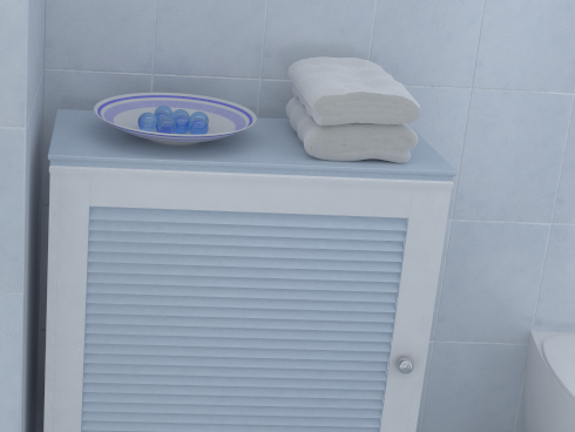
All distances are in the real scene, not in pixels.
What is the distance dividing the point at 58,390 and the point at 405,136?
2.93ft

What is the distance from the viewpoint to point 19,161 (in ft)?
6.22

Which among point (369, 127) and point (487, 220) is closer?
point (369, 127)

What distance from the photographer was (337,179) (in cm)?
211

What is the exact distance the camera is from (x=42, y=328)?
2.57 metres

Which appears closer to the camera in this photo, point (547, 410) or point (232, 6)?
point (232, 6)

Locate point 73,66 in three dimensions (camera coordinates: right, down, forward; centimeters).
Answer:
(-49, -34, 235)

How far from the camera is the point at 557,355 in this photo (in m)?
2.64

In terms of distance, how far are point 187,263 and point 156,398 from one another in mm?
318

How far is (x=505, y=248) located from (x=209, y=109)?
2.85 feet

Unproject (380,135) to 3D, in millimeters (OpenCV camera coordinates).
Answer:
(185, -162, 2115)

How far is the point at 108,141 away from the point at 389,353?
0.75 metres

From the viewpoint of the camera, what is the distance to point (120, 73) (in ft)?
7.80

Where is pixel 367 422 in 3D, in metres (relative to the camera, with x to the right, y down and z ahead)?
(0.17, 0.45, 2.33)

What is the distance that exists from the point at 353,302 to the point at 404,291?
107mm

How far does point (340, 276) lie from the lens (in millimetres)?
2193

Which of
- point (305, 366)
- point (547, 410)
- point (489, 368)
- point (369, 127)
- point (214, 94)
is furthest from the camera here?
point (489, 368)

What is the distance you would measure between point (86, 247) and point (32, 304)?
29 cm

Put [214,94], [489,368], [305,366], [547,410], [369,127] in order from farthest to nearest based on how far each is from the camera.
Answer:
[489,368] > [547,410] > [214,94] > [305,366] > [369,127]

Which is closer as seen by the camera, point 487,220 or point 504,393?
point 487,220

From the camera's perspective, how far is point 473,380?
2810 millimetres

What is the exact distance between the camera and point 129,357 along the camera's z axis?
2.19m

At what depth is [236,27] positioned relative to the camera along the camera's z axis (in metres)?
2.38
